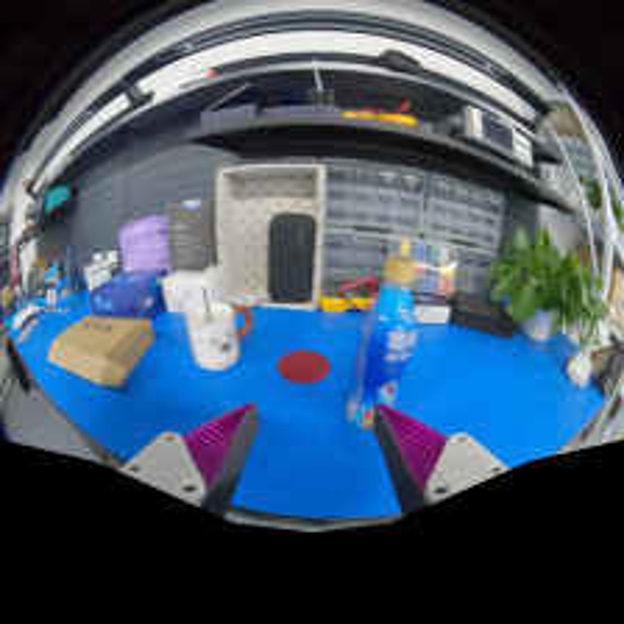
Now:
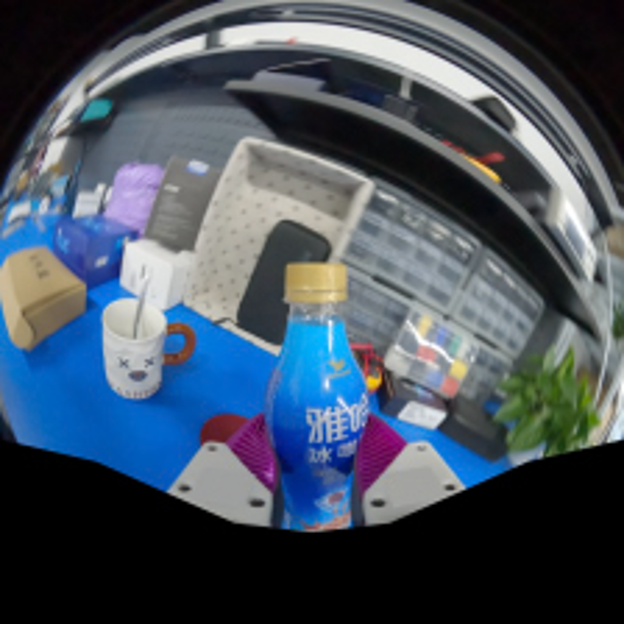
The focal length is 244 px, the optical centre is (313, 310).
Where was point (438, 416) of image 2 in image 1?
[444, 311]
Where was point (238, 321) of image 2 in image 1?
[271, 298]
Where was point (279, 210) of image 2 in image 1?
[267, 209]
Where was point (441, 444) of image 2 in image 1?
[456, 332]
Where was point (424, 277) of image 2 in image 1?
[391, 213]
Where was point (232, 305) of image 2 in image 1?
[261, 289]
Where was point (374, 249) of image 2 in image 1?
[346, 208]
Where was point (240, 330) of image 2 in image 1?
[275, 303]
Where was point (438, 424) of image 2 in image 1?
[448, 318]
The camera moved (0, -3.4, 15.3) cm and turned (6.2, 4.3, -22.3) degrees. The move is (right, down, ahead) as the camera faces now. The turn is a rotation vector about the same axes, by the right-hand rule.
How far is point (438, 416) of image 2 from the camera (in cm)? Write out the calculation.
Match in image 1: (444, 311)
Lens distortion: too large to triangulate
Estimated depth ~ 40.8 cm
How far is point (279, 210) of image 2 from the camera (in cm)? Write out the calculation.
Match in image 1: (267, 209)
Lens distortion: too large to triangulate
Estimated depth ~ 44.6 cm
